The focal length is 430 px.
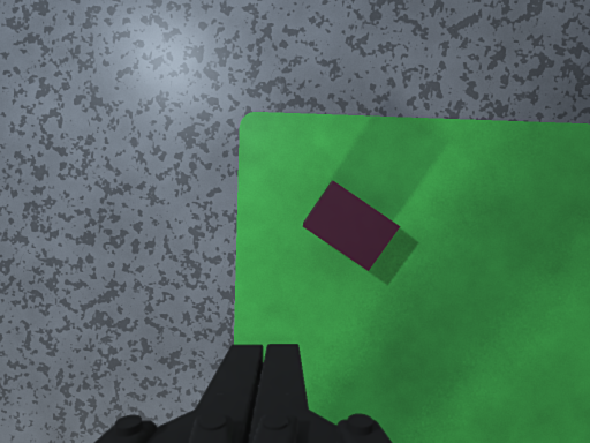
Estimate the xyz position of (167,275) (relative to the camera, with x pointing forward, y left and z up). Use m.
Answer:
(0.342, 0.100, -0.042)

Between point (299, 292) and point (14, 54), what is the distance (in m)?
0.282

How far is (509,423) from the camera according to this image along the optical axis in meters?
0.345

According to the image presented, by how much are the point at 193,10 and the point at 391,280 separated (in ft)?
0.825

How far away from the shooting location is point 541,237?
32.9 centimetres

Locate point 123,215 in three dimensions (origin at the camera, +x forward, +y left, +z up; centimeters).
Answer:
(33.8, 13.3, 0.5)

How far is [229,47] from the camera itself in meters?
0.322

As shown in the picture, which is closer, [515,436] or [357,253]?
[357,253]

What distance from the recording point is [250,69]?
0.323 meters

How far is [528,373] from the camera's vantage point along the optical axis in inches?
13.39

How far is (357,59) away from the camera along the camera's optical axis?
320mm

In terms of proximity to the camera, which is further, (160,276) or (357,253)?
(160,276)

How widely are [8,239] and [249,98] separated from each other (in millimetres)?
221

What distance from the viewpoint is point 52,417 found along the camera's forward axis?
358 millimetres

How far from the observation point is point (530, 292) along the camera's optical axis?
333 millimetres

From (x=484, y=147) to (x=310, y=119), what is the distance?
0.131m

